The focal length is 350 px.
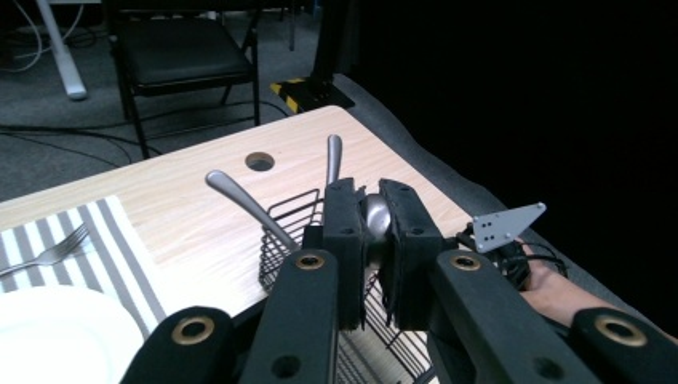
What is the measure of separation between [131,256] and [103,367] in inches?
5.38

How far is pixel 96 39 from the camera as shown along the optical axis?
1.925m

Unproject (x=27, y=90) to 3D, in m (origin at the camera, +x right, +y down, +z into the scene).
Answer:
(-1.393, -0.456, 1.542)

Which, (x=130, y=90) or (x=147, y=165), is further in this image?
(x=130, y=90)

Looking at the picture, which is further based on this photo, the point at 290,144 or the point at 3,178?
the point at 3,178

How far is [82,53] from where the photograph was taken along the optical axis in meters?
1.815

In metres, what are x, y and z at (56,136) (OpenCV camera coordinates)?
(-1.145, -0.225, 1.395)

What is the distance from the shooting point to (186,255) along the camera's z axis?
17.80 inches

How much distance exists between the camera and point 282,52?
7.447 ft

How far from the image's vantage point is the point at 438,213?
59.9 cm

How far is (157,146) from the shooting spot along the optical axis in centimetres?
142.7

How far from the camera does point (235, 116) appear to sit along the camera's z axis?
1670 millimetres

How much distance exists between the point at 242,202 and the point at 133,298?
200mm

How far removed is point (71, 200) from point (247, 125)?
120.7cm

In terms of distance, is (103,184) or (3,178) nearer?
(103,184)

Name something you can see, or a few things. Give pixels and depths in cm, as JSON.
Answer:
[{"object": "fork", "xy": [48, 253], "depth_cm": 41.2}]

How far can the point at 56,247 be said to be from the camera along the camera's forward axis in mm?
418

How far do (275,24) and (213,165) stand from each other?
91.36 inches
